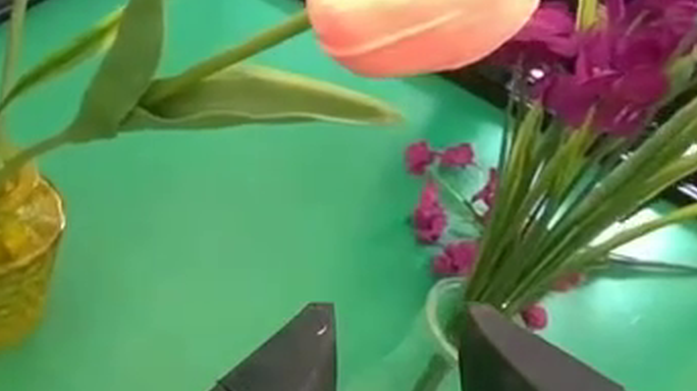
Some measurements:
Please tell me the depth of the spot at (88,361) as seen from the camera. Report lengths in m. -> 0.345m
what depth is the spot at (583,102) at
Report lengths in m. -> 0.227m
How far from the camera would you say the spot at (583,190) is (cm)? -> 25.5cm
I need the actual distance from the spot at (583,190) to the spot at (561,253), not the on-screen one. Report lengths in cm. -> 2.6cm
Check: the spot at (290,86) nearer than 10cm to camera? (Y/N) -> N
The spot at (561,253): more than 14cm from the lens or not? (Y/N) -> Y
